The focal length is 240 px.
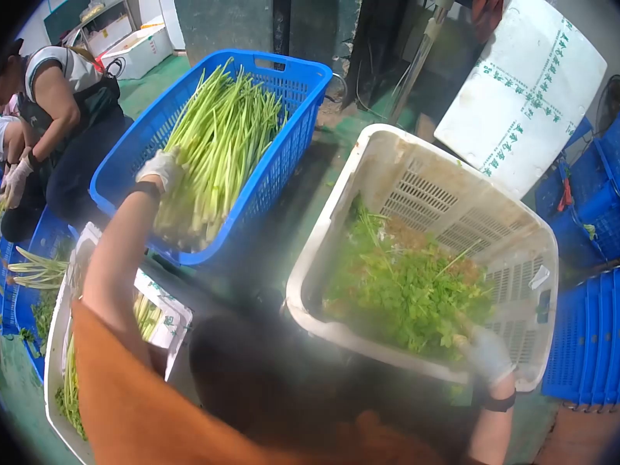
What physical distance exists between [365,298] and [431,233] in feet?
1.08

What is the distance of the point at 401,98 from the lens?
2.197ft

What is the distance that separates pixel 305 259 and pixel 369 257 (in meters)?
0.41

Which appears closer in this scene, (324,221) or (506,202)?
(324,221)

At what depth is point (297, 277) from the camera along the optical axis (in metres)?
0.37

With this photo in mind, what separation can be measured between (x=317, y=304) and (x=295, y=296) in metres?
0.34

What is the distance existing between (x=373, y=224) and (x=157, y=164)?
0.66 m

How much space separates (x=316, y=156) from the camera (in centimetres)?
90.3

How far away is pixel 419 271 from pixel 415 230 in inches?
5.47

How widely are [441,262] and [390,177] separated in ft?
1.14

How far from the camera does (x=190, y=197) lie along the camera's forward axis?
44.0 cm

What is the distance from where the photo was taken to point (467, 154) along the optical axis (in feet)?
2.05

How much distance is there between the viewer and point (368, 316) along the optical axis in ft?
2.07

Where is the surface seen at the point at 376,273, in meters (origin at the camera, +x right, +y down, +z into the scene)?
(0.201, 0.126, 0.702)

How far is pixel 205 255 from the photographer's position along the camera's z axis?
349mm

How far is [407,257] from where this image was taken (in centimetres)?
71.4

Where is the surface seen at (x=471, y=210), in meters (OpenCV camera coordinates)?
(0.470, -0.066, 0.579)

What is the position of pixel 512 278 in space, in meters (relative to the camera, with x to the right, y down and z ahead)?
(0.669, 0.155, 0.569)

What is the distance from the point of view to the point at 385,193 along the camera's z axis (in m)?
0.69
